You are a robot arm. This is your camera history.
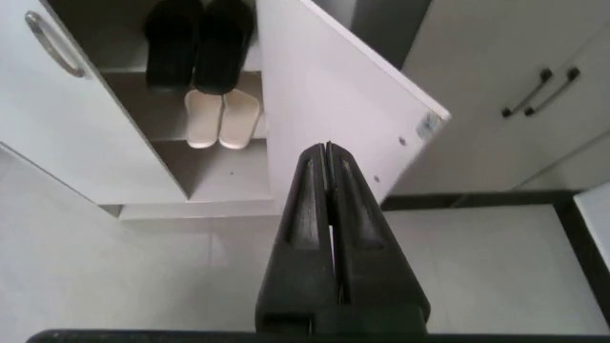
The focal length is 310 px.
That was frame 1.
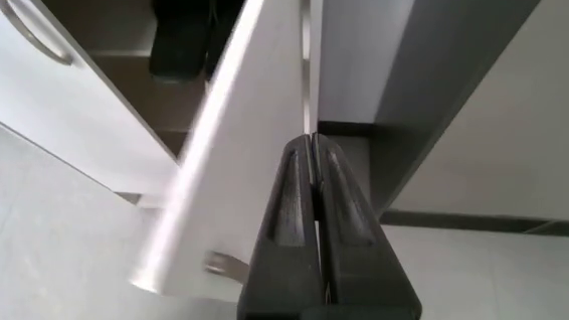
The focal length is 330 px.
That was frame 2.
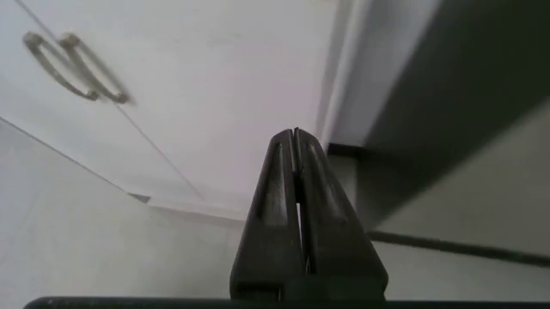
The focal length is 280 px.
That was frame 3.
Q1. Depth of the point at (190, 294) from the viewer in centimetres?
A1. ~83.0cm

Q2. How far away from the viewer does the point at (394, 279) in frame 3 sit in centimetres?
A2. ~81.0cm

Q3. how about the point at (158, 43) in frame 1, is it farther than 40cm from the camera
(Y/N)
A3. Y

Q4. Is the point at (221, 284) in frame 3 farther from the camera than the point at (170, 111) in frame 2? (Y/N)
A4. Y

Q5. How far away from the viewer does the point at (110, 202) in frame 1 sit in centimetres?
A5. ~91.3cm

